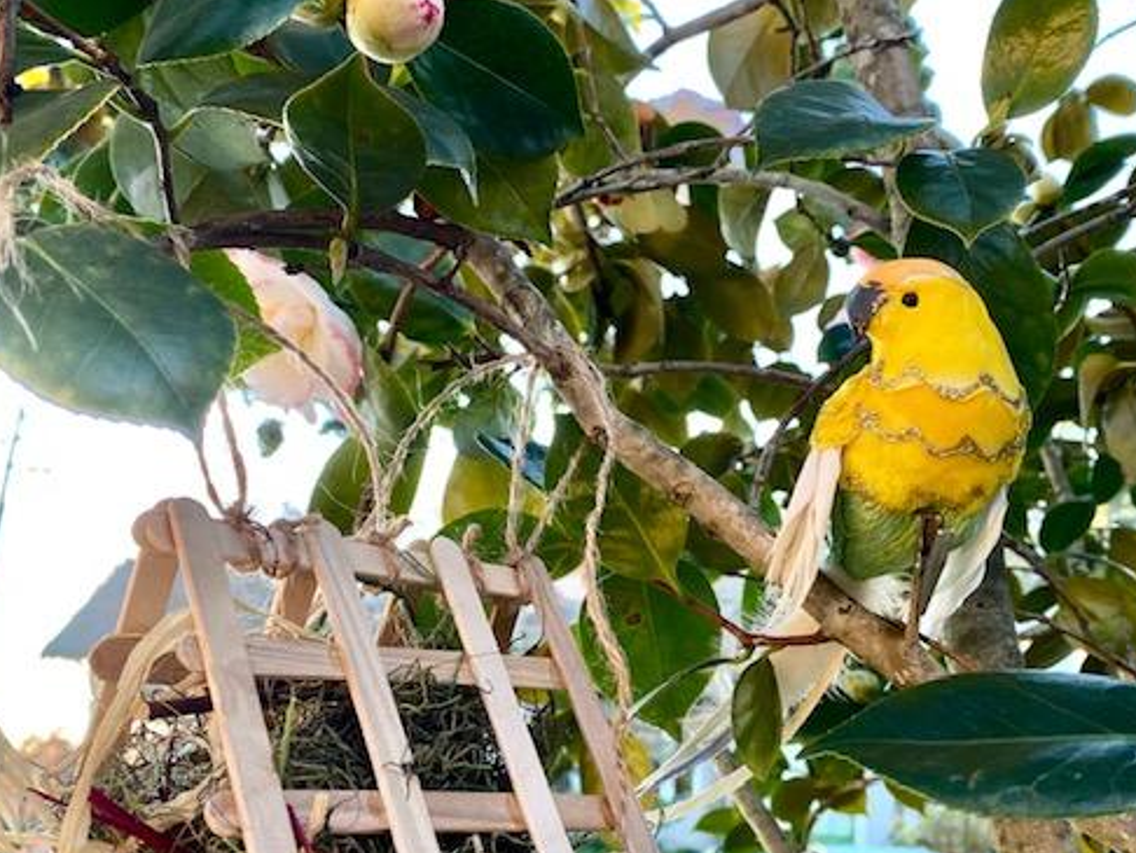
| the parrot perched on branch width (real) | 0.050 m |
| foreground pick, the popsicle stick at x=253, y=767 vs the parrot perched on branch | the popsicle stick |
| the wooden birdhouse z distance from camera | 0.430 m |
